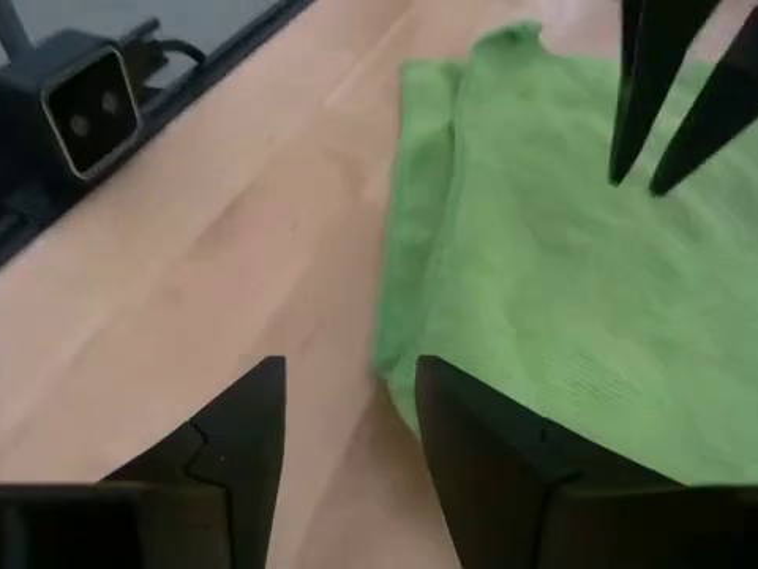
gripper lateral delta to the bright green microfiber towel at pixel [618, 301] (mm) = right: 110
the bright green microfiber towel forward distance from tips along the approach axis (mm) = 90
